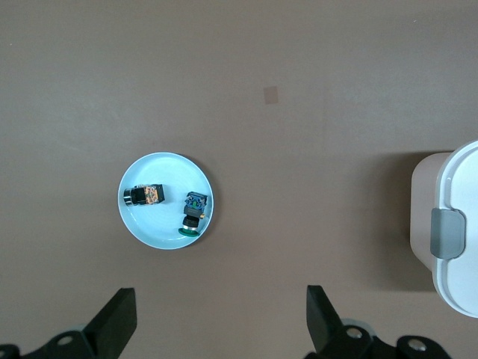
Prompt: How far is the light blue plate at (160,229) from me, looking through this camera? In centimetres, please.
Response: It's roughly 56.5 centimetres from the lens.

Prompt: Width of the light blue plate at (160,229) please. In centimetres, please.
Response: Around 18.4 centimetres, I'd say.

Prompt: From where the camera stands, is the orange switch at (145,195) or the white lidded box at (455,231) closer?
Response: That would be the white lidded box.

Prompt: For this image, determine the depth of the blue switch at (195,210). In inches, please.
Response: The blue switch at (195,210) sits about 20.8 inches away.

